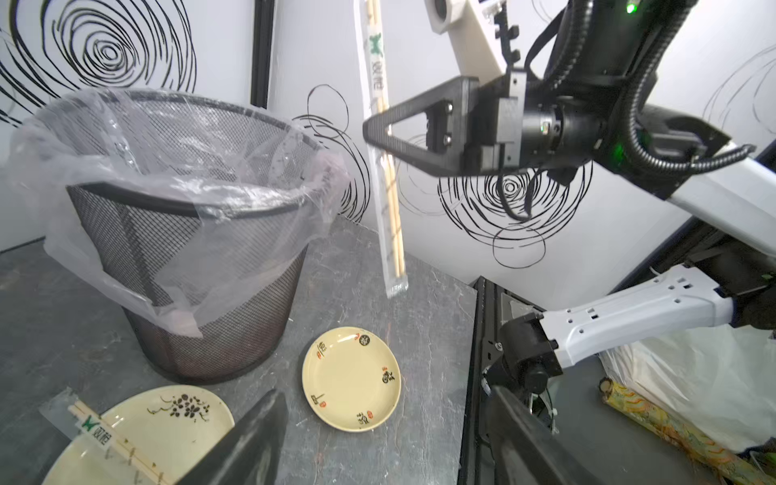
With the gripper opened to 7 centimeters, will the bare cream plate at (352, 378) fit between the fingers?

no

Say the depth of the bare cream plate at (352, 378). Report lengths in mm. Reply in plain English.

The range from the camera to the bare cream plate at (352, 378) is 416 millimeters.

